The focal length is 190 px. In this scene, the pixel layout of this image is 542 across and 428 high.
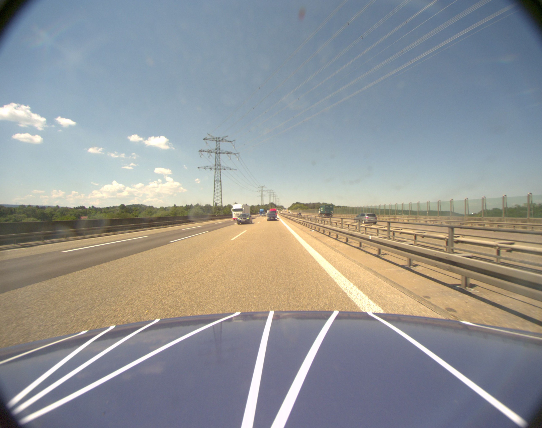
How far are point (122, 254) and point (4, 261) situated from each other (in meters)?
4.41

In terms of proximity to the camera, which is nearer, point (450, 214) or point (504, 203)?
point (504, 203)

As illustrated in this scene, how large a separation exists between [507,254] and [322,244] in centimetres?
588

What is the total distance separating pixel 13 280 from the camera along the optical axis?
5.45m

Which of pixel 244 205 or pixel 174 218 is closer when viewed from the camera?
pixel 174 218

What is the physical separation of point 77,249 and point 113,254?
3.97 meters

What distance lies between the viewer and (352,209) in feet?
199

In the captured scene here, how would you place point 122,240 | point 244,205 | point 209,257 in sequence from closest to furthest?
point 209,257, point 122,240, point 244,205

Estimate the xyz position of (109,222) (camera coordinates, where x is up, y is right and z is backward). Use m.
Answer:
(-0.57, -15.72, -18.42)

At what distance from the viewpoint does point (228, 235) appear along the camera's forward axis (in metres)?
14.8

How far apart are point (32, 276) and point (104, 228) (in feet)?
42.4

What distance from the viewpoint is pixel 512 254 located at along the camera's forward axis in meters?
4.25

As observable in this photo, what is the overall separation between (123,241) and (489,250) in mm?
17744

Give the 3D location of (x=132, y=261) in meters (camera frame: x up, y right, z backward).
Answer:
(-1.74, -5.33, -7.29)

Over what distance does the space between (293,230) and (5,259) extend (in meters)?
16.3

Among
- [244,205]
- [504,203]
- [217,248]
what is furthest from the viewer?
[244,205]

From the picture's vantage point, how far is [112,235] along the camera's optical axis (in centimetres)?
1668

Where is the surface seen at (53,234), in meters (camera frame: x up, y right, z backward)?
(-1.23, -14.61, -12.73)

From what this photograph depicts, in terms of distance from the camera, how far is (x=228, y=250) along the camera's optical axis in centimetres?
874

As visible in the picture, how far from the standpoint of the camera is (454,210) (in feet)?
86.1

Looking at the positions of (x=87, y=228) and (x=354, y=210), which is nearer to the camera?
(x=87, y=228)

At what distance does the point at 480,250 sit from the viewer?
16.1 feet

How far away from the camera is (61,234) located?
13180 millimetres
